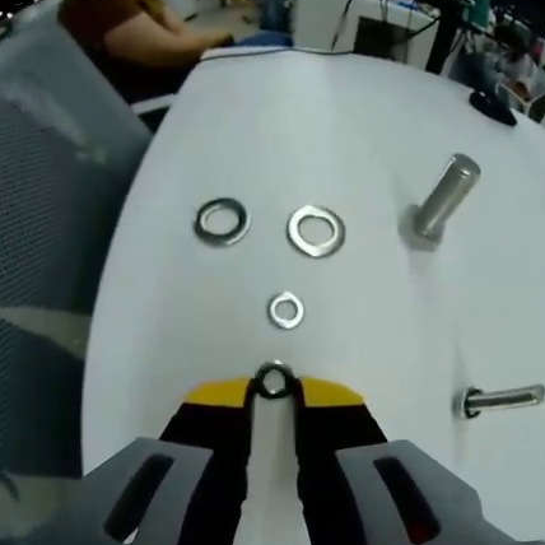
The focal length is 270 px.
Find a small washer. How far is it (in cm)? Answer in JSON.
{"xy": [326, 248], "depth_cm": 15.7}
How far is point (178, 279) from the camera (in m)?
0.149
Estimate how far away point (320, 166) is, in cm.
19.0
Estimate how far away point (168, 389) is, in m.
0.121
